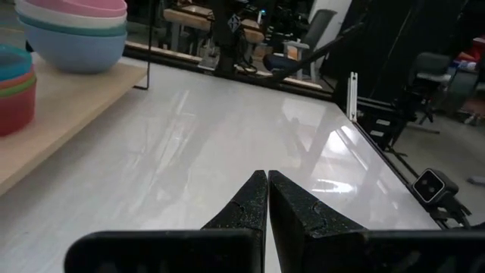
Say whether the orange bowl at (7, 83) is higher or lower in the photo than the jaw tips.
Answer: Higher
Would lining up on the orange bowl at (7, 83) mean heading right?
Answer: No
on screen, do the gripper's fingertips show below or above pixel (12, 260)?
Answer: Above
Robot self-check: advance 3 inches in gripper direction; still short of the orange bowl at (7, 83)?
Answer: Yes
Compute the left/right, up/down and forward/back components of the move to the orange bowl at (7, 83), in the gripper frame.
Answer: 9.1 inches to the left, 1.0 inches up, 5.2 inches forward
